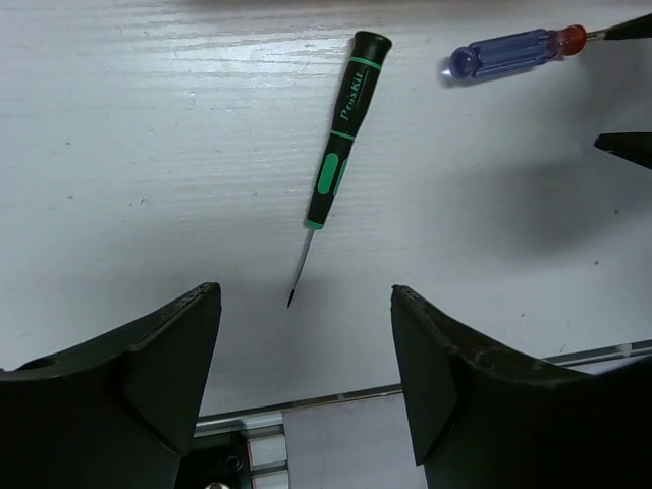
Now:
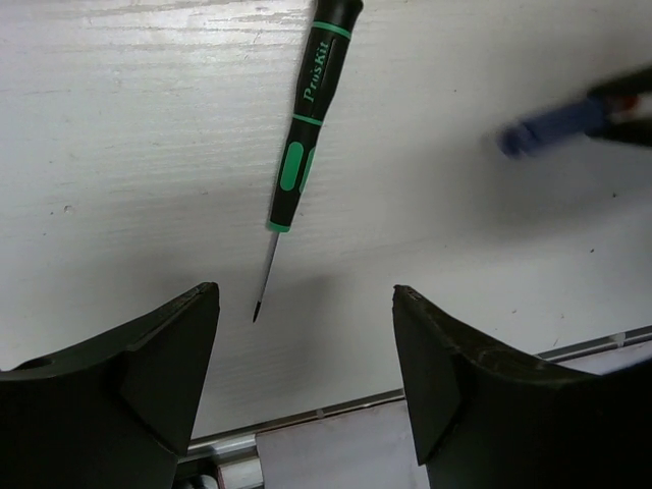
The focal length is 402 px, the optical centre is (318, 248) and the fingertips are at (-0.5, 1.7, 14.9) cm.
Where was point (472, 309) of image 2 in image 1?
[482, 311]
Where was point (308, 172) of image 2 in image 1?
[341, 179]
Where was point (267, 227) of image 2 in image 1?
[304, 225]
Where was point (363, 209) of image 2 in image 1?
[387, 213]
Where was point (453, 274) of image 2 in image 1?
[467, 278]
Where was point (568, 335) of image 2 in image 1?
[575, 342]
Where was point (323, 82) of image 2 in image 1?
[357, 105]
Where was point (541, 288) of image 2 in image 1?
[548, 296]
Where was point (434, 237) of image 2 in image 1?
[450, 243]
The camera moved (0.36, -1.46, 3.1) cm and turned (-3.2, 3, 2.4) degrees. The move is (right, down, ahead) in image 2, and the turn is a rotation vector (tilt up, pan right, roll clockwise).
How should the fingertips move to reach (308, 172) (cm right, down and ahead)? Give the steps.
In image 1: (341, 179)
Lens distortion: small
With the camera's turn undone = (341, 179) rotated by (3.2, -3, -2.4) degrees = (317, 155)
Disparity in y = 155 − 172 = -17 px
Pixels from centre = 155 − 248 = -93 px
Depth = (focal length × move down − pixels from centre × move ahead) ÷ disparity = (402 × (-1.46) − (-93) × 3.1) ÷ (-17) = (-586.92 − (-288.3)) ÷ (-17) = -298.62 ÷ (-17) = 17.6 cm
Right of the camera = (x − centre x) × depth ÷ focal length = (308 − 318) × 17.6 ÷ 402 = -0.4 cm
Down from the camera = (y − centre y) × depth ÷ focal length = (172 − 248) × 17.6 ÷ 402 = -3.3 cm
From the fingertips = (right, down, depth) − fingertips = (-0.4, -3.3, 17.6) − (-0.5, 1.7, 14.9) = (0.1, -5.0, 2.7) cm
Between the fingers? no
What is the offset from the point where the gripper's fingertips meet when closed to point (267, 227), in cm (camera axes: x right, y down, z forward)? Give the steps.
In image 1: (304, 225)
Lens distortion: small
With the camera's turn undone = (304, 225) rotated by (3.2, -3, -2.4) degrees = (281, 203)
Disparity in y = 203 − 227 = -24 px
Pixels from centre = 203 − 248 = -45 px
Depth = (focal length × move down − pixels from centre × move ahead) ÷ disparity = (402 × (-1.46) − (-45) × 3.1) ÷ (-24) = (-586.92 − (-139.5)) ÷ (-24) = -447.42 ÷ (-24) = 18.6 cm
Right of the camera = (x − centre x) × depth ÷ focal length = (267 − 318) × 18.6 ÷ 402 = -2.4 cm
Down from the camera = (y − centre y) × depth ÷ focal length = (227 − 248) × 18.6 ÷ 402 = -1.0 cm
From the fingertips = (right, down, depth) − fingertips = (-2.4, -1.0, 18.6) − (-0.5, 1.7, 14.9) = (-1.9, -2.7, 3.7) cm
Between the fingers? no
